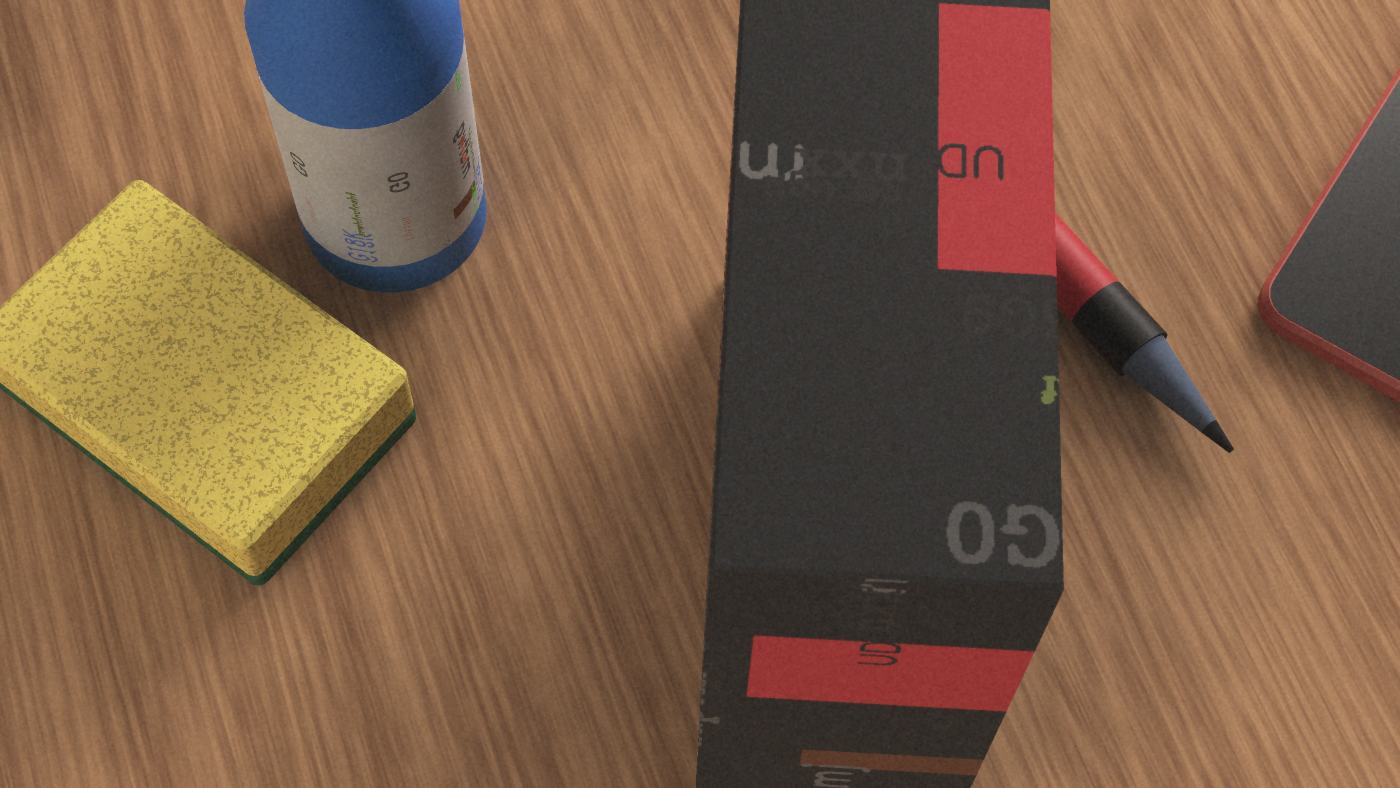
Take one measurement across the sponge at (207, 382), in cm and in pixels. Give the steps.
Real size ≈ 10.3 cm
Edge pixels: (49, 260), (349, 492)
Size in pixels = √((349 - 49)² + (492 - 260)²) = 379 px
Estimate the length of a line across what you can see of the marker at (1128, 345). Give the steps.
Real size ≈ 1.7 cm
Edge pixels: (1109, 364), (1155, 321)
Size in pixels = √((1155 - 1109)² + (364 - 321)²) = 63 px
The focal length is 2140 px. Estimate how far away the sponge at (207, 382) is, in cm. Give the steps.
Depth = focal length × real size / size in pixels = 2140 × 10.3 / 379 = 58.2 cm
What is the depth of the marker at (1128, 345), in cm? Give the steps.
Depth = focal length × real size / size in pixels = 2140 × 1.7 / 63 = 57.7 cm
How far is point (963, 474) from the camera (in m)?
0.376
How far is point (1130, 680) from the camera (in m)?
0.563
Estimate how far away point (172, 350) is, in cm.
56.9
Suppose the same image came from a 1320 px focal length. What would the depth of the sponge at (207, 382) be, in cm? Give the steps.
Depth = focal length × real size / size in pixels = 1320 × 10.3 / 379 = 35.9 cm
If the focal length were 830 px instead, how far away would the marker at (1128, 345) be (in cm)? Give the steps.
Depth = focal length × real size / size in pixels = 830 × 1.7 / 63 = 22.4 cm
